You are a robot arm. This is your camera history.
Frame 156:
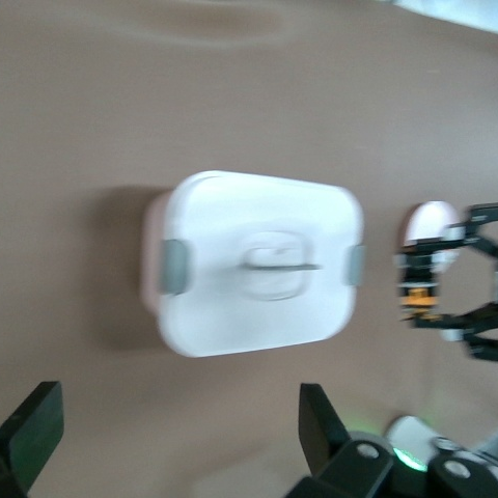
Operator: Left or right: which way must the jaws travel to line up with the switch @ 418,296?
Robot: right
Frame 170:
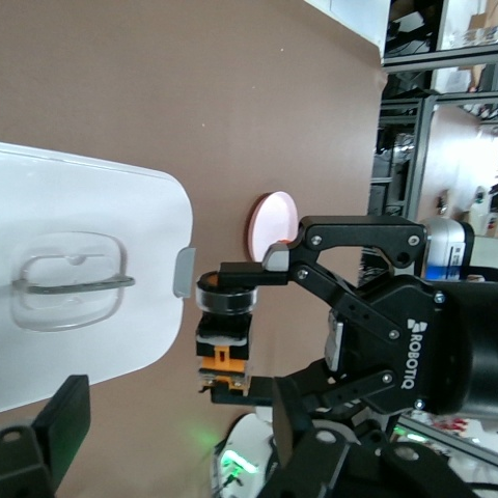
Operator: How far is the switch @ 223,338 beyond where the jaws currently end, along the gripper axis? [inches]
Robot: 1.8 in
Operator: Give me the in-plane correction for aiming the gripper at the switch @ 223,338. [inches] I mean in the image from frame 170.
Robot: right: 0.8 in; up: 0.6 in
